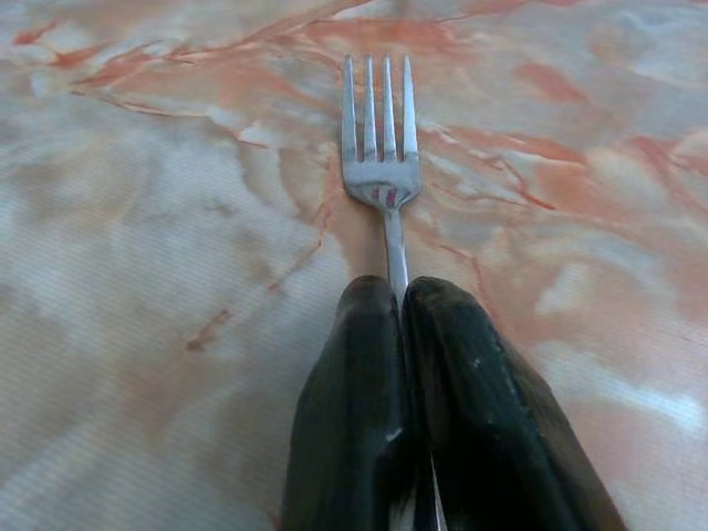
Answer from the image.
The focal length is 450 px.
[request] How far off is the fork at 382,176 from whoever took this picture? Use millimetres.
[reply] 132
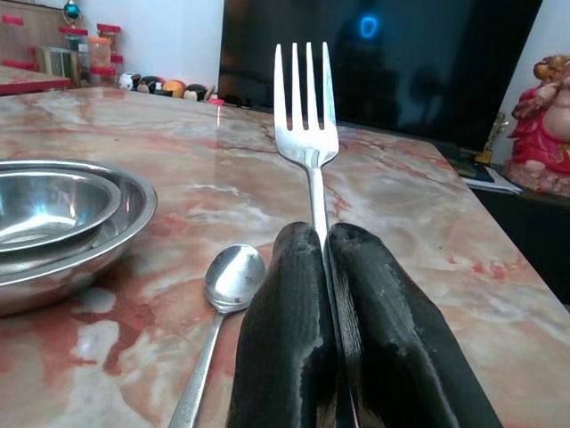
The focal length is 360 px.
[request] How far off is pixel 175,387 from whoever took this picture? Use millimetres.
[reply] 176
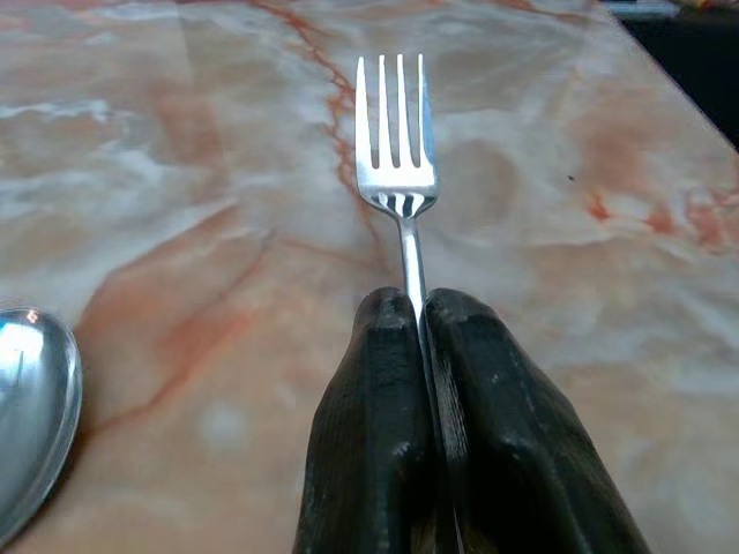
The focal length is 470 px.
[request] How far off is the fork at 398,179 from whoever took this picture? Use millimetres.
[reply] 142
